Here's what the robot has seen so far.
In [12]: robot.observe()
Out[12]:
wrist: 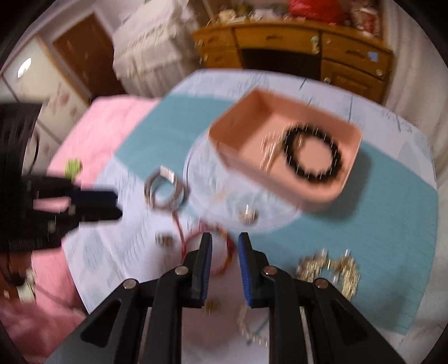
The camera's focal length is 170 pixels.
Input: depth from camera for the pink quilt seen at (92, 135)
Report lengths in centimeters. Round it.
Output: 82 cm.
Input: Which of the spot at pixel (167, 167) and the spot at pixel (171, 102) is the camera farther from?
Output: The spot at pixel (171, 102).
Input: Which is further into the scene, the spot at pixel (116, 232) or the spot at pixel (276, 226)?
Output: The spot at pixel (116, 232).
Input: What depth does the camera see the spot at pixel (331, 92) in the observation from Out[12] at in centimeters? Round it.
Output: 25 cm.
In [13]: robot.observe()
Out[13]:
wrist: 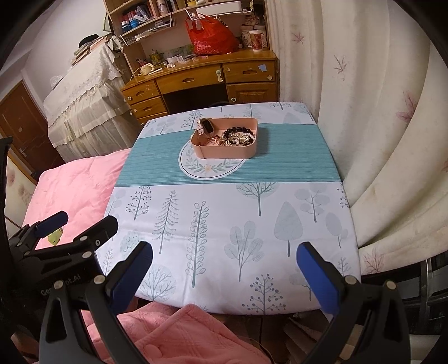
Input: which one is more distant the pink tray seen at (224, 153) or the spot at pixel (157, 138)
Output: The spot at pixel (157, 138).
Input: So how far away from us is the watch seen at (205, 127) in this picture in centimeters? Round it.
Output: 50 cm.
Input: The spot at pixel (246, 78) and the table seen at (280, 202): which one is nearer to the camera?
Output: The table seen at (280, 202).
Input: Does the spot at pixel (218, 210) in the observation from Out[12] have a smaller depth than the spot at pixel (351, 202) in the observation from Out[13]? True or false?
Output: True.
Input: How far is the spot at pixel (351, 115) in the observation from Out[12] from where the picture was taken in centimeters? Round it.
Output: 22 cm.
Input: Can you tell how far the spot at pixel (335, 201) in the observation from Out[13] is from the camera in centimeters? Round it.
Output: 33 cm.
